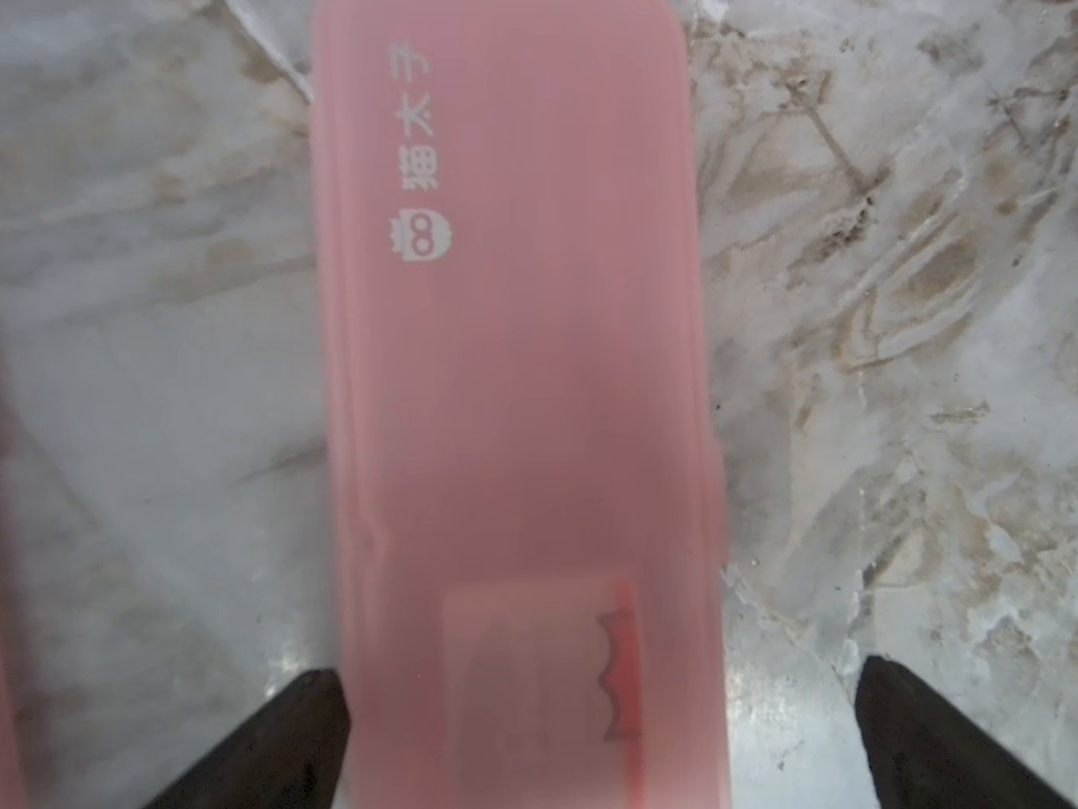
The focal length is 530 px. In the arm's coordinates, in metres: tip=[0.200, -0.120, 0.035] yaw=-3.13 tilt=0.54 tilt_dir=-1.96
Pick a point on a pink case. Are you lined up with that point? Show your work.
Pink case: at (529, 462)
Going straight down, the gripper lands at: (591, 666)
Offset right in the picture ≈ -0.012 m
Offset up in the picture ≈ 0.038 m
Picture right, in the arm's axes = (cos(yaw), sin(yaw)) = (cos(-3.13), sin(-3.13)) = (-1.000, -0.012)
Picture up, in the arm's axes = (-sin(yaw), cos(yaw)) = (0.012, -1.000)
Move = offset right × picture right + offset up × picture up = -0.012 × (-1.000, -0.012) + 0.038 × (0.012, -1.000) = (0.012, -0.038) m
Target = tip + move = (0.200, -0.120) + (0.012, -0.038) = (0.212, -0.158) m
Distance to move = √(0.012² + (-0.038)²) = 0.040 m
Lined up (within 0.02 m)? 0.040 ≥ 0.02, so no
